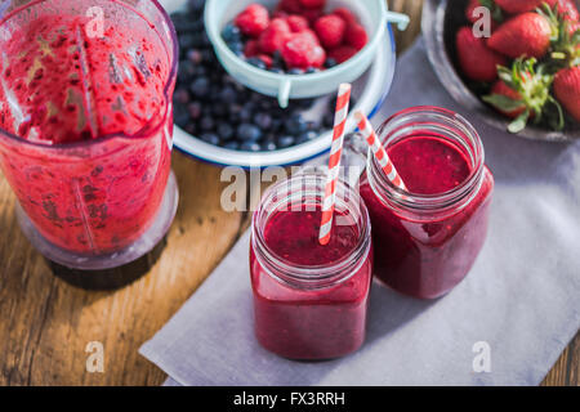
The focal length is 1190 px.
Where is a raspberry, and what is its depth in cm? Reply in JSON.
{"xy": [303, 52], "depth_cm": 85.2}
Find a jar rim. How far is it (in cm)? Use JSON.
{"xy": [309, 271], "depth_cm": 69.4}
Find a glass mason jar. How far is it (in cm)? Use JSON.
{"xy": [432, 218], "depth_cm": 72.2}
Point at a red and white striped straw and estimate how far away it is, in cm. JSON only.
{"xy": [334, 162], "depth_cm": 68.4}
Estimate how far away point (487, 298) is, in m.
0.812
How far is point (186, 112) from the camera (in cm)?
85.3
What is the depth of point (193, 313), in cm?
80.8
